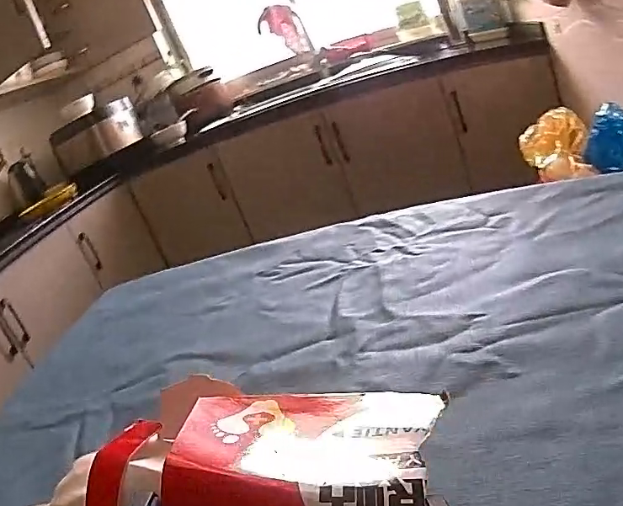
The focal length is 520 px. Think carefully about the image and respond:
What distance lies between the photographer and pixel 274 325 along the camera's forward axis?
39.5 cm

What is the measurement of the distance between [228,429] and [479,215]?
0.396 m

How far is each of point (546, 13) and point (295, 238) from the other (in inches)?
43.92

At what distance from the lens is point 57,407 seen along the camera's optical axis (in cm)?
39.1

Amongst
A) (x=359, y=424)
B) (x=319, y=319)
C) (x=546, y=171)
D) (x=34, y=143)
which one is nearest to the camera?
(x=359, y=424)

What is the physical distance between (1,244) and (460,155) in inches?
52.93

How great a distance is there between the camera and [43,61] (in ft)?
6.317

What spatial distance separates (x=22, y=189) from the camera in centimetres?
176.2

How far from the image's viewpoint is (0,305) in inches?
43.22

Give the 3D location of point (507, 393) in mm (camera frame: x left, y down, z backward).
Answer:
(-102, 68, -245)

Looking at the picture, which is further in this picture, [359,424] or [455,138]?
[455,138]

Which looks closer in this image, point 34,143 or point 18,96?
point 18,96

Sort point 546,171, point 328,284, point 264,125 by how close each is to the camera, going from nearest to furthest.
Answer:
1. point 328,284
2. point 546,171
3. point 264,125

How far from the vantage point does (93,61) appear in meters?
2.103

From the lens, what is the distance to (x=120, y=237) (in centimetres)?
163.8

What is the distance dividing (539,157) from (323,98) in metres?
0.809

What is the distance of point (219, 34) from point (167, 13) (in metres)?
0.262

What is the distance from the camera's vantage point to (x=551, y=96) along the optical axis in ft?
4.436

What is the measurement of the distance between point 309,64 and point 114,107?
2.405 feet

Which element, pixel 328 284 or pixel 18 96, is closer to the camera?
pixel 328 284

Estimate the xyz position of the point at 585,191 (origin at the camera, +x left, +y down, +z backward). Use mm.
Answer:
(-260, -71, -446)

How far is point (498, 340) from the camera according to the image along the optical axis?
0.287m

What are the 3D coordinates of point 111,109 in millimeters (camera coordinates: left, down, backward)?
(691, -540, -1699)
